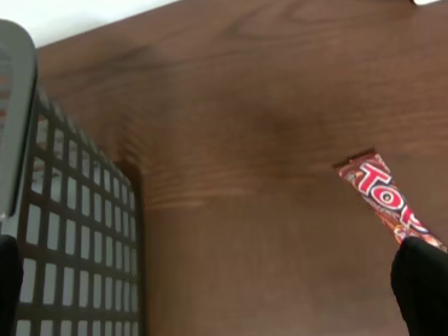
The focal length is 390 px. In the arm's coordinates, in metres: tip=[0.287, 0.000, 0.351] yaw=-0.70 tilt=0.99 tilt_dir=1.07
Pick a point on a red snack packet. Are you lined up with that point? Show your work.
Red snack packet: pixel (365, 172)
Where the gripper would land if it went straight down: (305, 318)
Offset right in the picture ≈ 0.082 m
Offset up in the picture ≈ 0.141 m
Picture right, in the arm's axes = (cos(yaw), sin(yaw)) = (cos(-0.70), sin(-0.70)) = (0.765, -0.644)
Picture up, in the arm's axes = (-sin(yaw), cos(yaw)) = (0.644, 0.765)
Move = offset right × picture right + offset up × picture up = 0.082 × (0.765, -0.644) + 0.141 × (0.644, 0.765) = (0.154, 0.055) m
Goal = tip + move = (0.287, 0.000) + (0.154, 0.055) = (0.441, 0.055) m
Length of the move = √(0.154² + 0.055²) = 0.164 m
Lined up (within 0.02 m)? 0.164 ≥ 0.02, so no
